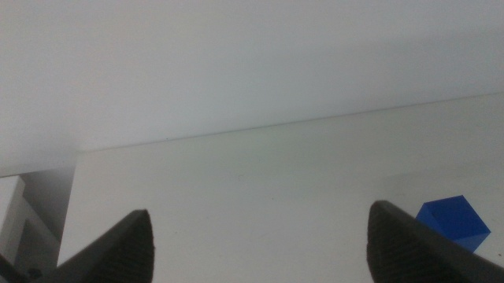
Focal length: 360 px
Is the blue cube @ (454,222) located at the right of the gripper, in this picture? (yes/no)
Yes
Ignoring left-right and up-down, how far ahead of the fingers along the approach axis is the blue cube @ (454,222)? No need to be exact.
21 centimeters or so.
